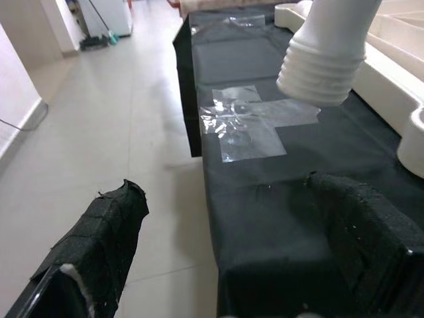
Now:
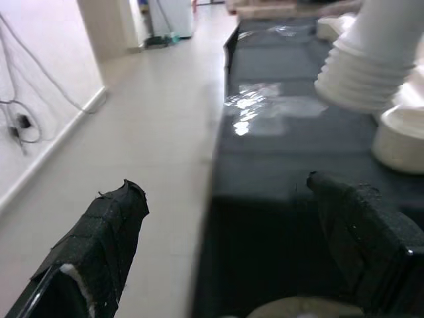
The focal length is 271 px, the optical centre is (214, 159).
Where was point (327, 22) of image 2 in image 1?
[286, 7]
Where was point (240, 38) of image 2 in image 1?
[193, 33]
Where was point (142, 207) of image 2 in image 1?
on the gripper
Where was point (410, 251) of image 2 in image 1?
on the gripper
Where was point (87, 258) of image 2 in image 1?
on the gripper
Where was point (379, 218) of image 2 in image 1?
on the gripper
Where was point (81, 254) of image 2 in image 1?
on the gripper
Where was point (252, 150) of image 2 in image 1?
[255, 181]
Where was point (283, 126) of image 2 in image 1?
[280, 141]
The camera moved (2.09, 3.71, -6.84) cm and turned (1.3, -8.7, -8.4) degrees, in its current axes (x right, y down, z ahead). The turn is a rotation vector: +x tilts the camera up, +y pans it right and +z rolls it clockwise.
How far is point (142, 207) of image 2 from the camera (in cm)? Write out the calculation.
Same point in image 1: it moves with the camera, so can't triangulate
Depth by eye ≈ 10.0 cm
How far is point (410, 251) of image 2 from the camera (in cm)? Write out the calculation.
Same point in image 1: it moves with the camera, so can't triangulate
Depth by eye ≈ 5.9 cm
